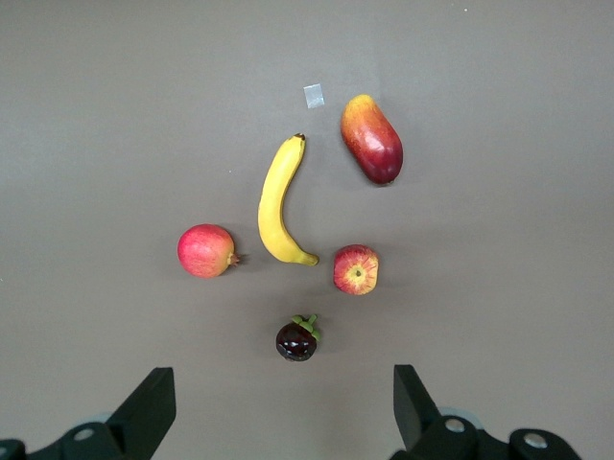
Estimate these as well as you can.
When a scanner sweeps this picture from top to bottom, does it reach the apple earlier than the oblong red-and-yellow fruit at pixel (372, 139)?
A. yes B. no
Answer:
B
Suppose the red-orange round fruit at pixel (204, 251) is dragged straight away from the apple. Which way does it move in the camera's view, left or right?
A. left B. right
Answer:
A
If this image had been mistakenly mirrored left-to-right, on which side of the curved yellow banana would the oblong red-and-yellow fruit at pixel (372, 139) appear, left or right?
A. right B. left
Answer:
B
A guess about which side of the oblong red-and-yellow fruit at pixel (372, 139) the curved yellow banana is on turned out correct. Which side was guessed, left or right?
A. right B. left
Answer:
B
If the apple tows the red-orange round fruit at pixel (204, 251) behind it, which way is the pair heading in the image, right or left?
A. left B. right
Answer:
B
